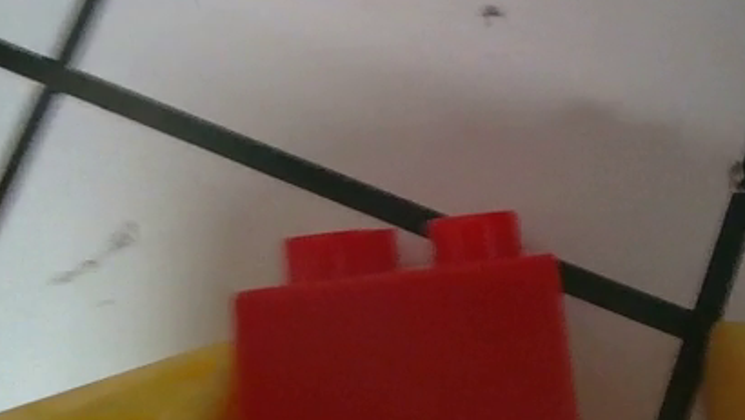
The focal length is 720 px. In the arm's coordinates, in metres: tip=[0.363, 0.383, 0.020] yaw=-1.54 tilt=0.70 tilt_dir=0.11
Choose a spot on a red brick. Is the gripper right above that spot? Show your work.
Red brick: at (415, 397)
Going straight down, the gripper lands at: (493, 369)
Gap right in the image: about -0.005 m
Gap up in the image: about 0.001 m
Image right, in the arm's axes = (cos(yaw), sin(yaw)) = (cos(-1.54), sin(-1.54)) = (0.031, -1.000)
Image up, in the arm's axes = (-sin(yaw), cos(yaw)) = (1.000, 0.031)
Move = gap right * image right + gap up * image up = -0.005 * (0.031, -1.000) + 0.001 * (1.000, 0.031) = (0.001, 0.005) m
Target = tip + move = (0.363, 0.383) + (0.001, 0.005) = (0.364, 0.388) m
Length of the move = sqrt(0.001^2 + 0.005^2) = 0.005 m
Lined up (within 0.02 m)? 0.005 < 0.02, so yes
